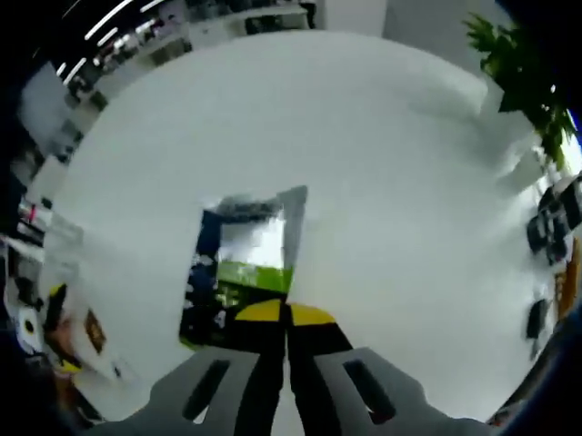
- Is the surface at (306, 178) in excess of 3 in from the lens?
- yes
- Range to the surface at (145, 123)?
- 8.1 in
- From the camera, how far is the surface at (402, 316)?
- 3.7 in
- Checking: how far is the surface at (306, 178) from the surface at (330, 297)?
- 3.2 in
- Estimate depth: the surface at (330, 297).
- 4.1 in
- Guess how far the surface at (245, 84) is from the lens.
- 8.0 in
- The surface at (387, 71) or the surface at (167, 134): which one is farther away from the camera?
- the surface at (387, 71)
